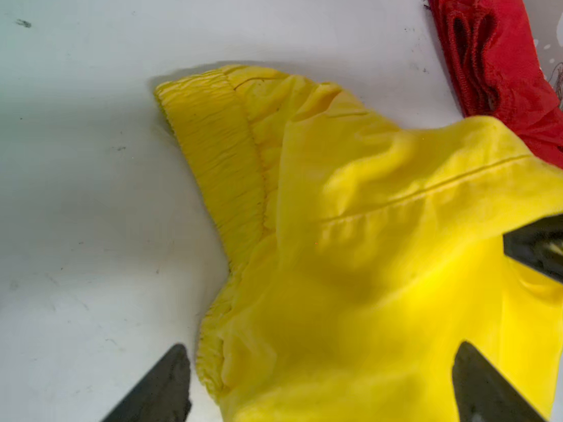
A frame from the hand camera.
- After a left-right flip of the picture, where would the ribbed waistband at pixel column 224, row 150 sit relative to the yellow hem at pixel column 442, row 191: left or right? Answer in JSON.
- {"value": "right"}
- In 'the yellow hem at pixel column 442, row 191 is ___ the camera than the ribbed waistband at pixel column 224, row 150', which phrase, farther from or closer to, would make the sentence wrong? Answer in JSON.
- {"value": "farther from"}
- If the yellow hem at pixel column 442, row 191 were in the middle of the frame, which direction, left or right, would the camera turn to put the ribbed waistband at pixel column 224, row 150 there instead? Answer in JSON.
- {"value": "left"}
